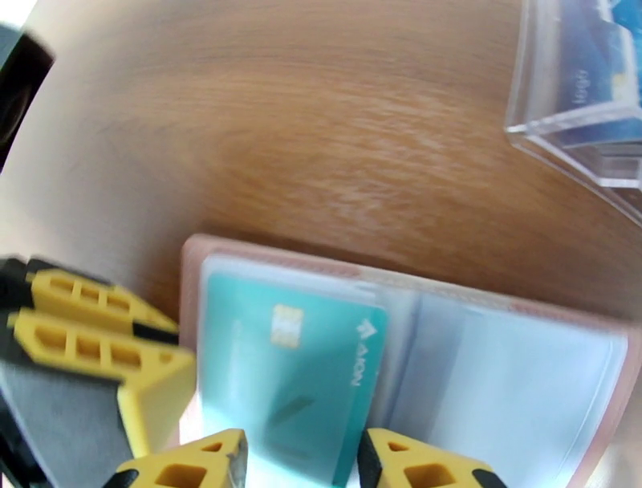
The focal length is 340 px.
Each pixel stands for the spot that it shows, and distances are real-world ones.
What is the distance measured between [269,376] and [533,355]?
7.8 centimetres

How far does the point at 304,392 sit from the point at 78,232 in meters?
0.14

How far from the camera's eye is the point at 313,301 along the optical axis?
90mm

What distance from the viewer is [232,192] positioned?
0.356 feet

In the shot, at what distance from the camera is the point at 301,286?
92 millimetres

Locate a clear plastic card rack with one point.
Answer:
[562, 128]

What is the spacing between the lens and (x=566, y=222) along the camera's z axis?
7.6cm

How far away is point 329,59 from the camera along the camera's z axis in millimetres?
94

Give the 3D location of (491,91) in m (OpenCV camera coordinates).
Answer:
(0.052, -0.052, 0.079)

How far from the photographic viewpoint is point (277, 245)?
4.12 inches

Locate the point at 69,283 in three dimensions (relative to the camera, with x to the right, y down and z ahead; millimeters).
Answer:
(-83, 6, 91)

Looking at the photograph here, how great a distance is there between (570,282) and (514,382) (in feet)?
0.11

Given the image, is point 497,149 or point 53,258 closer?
point 497,149

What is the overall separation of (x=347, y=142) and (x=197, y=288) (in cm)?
6.8

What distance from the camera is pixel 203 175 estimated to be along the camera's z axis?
0.11 meters

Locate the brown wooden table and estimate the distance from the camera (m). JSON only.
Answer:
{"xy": [322, 120], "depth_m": 0.097}

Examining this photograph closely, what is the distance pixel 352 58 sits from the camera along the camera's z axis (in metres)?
0.09
